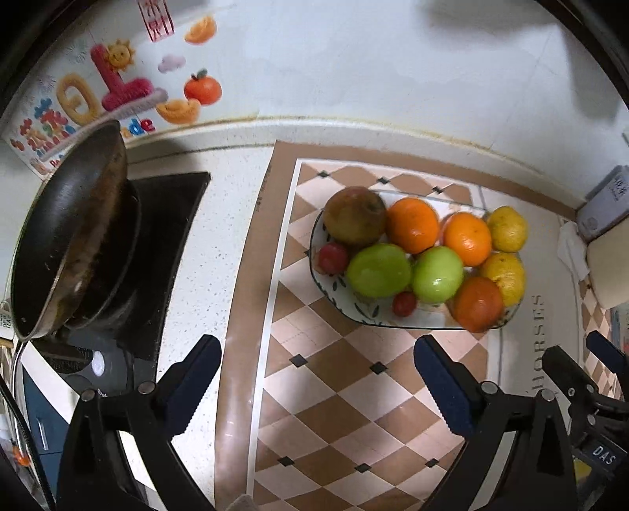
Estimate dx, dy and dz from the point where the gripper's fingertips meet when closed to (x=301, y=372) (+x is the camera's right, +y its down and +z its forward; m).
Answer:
(-0.015, 0.073, 0.101)

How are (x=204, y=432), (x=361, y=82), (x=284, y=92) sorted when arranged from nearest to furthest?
(x=204, y=432) < (x=361, y=82) < (x=284, y=92)

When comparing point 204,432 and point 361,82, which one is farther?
point 361,82

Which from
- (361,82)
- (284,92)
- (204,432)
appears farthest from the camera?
(284,92)

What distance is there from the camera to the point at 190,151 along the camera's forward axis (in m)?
0.354

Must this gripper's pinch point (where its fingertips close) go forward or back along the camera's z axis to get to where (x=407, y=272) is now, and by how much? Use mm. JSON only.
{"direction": "forward", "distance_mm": 81}

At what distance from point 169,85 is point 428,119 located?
1.250ft

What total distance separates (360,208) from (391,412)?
21.0 cm

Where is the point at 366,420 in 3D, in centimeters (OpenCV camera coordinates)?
(5.2, 15.9, 21.1)

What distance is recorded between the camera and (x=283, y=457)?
7.77 inches

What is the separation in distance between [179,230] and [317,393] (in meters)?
0.270

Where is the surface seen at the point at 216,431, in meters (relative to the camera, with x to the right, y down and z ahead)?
(-0.112, 0.184, 0.207)

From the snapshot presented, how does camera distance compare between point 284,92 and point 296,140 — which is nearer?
point 284,92

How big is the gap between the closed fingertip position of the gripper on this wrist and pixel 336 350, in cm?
12.1

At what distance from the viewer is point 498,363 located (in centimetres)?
21.9

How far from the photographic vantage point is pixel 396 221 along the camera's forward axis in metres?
0.232

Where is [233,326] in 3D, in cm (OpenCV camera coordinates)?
(-9.1, 6.6, 24.9)

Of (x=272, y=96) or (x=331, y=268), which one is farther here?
(x=272, y=96)

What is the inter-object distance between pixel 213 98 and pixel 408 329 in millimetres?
402

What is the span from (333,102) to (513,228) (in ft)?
0.916

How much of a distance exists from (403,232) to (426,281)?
0.180 feet

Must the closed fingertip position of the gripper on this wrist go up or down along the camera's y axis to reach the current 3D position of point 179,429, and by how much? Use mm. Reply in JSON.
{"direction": "down", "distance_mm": 25}

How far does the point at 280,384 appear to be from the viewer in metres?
0.227

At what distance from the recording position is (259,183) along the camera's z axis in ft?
1.035

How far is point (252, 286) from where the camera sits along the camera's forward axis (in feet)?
0.866

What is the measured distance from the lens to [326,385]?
0.740 ft

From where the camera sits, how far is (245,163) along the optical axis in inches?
13.02
